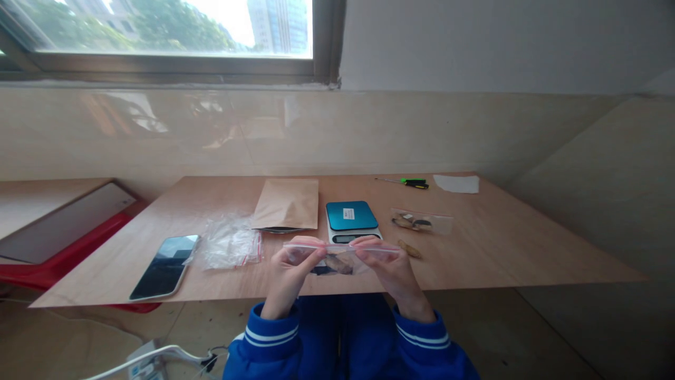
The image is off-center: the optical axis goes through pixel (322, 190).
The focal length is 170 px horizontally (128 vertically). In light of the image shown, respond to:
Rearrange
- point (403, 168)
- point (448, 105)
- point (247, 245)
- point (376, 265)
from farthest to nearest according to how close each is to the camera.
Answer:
point (403, 168) > point (448, 105) > point (247, 245) > point (376, 265)

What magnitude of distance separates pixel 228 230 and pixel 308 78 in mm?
572

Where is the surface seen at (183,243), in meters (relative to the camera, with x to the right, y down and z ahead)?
(-0.336, 0.170, 0.407)

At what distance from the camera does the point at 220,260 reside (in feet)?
1.21

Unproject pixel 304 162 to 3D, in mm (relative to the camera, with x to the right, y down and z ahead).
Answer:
(-69, -151, 671)

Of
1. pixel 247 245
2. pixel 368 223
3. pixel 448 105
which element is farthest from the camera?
pixel 448 105

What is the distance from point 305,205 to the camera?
19.04 inches

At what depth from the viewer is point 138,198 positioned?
0.70 meters

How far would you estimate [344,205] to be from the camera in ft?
1.67

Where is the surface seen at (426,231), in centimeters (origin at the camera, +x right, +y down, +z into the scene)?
(28.4, 14.7, 45.8)

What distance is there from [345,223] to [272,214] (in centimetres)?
19.7

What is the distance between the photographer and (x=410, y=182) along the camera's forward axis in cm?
65.1

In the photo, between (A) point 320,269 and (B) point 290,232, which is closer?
(A) point 320,269

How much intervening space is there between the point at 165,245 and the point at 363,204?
0.53 m

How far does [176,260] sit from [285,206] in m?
0.28

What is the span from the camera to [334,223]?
0.45 meters

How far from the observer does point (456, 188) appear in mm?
627

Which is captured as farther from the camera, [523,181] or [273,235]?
[523,181]

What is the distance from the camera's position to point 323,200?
565mm

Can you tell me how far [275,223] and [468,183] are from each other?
73.0cm

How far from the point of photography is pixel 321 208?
52.2cm

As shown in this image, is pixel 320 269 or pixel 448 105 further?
pixel 448 105

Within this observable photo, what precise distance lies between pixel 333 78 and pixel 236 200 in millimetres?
562
